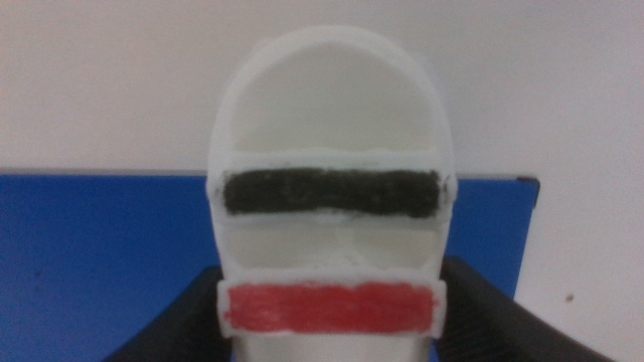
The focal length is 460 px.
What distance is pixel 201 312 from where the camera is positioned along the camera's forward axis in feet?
0.306

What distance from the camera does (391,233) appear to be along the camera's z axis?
0.095m

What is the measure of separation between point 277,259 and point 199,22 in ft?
0.265

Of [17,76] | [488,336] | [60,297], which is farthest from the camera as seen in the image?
[60,297]

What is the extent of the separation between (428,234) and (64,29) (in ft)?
0.376

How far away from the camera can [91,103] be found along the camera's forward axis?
13.6cm

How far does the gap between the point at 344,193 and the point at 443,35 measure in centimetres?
8.7

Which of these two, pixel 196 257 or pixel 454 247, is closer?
pixel 196 257

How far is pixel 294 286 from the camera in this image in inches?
3.52

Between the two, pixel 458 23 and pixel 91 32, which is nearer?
pixel 91 32

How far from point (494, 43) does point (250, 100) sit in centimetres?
9.9

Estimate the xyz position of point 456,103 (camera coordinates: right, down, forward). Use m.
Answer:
(0.047, -0.027, 0.160)

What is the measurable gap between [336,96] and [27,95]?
0.096 meters

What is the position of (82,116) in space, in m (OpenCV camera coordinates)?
(-0.072, -0.019, 0.137)

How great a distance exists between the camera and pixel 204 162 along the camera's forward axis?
147mm

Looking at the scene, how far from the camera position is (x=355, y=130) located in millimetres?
95

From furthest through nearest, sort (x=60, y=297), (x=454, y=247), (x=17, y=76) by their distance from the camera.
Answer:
(x=454, y=247) > (x=60, y=297) > (x=17, y=76)

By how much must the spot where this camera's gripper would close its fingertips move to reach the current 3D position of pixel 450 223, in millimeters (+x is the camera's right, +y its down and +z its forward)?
(45, -15, 53)

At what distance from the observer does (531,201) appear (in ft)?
0.574

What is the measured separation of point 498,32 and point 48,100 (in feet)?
0.472

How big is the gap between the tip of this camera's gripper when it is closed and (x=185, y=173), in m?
0.064

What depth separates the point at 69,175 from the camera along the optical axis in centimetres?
14.2

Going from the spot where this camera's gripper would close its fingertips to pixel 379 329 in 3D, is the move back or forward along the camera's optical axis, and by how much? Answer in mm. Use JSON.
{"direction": "back", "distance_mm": 29}

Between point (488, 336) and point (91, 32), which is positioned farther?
point (91, 32)

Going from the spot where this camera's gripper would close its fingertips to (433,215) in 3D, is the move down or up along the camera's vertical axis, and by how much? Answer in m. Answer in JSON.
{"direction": "up", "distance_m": 0.024}

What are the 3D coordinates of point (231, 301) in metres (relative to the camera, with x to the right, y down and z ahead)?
(-0.018, 0.024, 0.091)

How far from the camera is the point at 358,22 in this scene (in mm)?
146
